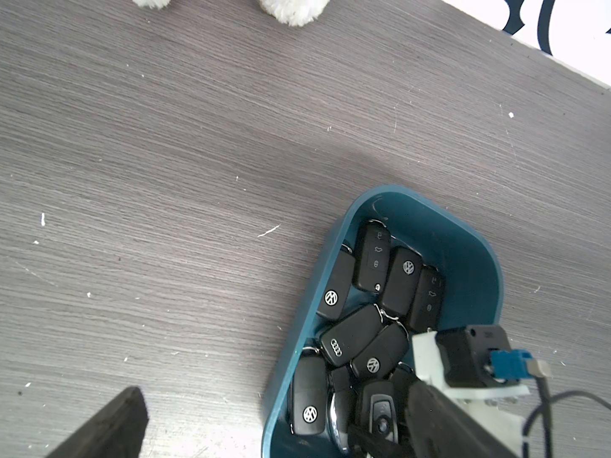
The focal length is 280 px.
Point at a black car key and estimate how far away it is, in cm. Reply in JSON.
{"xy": [375, 236], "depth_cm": 27.5}
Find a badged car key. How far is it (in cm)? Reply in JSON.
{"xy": [307, 390], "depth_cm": 24.4}
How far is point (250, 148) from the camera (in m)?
0.280
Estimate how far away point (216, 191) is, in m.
0.266
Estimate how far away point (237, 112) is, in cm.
28.0
